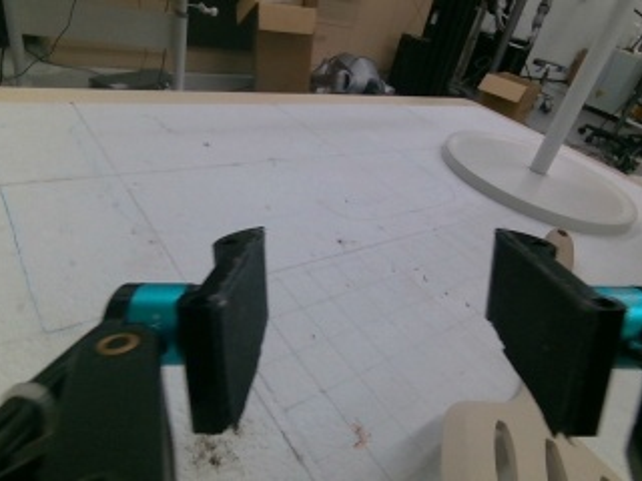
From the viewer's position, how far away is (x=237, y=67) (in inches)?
103.97

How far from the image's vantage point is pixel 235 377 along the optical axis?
7.6cm

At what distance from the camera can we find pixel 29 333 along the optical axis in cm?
18.3

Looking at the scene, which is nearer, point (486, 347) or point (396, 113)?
point (486, 347)

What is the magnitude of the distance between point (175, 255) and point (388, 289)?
123 millimetres

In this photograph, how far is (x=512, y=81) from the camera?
2963mm

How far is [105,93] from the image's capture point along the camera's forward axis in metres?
0.41

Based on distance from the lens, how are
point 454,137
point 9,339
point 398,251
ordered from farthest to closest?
point 454,137, point 398,251, point 9,339

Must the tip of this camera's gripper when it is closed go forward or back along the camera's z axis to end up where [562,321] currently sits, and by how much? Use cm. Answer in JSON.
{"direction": "back", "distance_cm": 4.0}

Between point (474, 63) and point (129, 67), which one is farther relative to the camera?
point (474, 63)

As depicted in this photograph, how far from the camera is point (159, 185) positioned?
300mm

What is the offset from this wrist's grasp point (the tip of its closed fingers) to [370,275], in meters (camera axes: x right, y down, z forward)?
(0.016, 0.014, 0.153)

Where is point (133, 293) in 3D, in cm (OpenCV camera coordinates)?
(-3.3, 0.9, 7.7)

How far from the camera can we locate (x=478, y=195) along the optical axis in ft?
1.33

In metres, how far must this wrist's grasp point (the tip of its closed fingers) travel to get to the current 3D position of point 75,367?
0.07

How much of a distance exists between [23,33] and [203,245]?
6.339 ft

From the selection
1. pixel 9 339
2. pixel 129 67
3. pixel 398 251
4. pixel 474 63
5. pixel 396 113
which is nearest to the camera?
pixel 9 339

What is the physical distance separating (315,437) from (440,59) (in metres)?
1.65

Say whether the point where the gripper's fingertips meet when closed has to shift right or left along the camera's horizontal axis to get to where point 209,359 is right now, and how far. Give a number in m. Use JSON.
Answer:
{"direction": "left", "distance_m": 0.032}

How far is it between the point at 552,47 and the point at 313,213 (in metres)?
4.45

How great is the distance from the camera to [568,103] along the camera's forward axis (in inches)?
16.79

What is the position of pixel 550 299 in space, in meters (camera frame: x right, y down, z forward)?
(0.042, 0.011, 0.077)

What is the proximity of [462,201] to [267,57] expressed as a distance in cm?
219.3

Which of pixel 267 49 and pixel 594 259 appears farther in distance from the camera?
pixel 267 49

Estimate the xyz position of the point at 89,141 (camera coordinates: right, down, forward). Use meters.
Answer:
(-0.172, -0.074, 0.329)

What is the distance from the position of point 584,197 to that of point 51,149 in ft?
1.56

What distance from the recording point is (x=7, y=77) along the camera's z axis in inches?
71.37
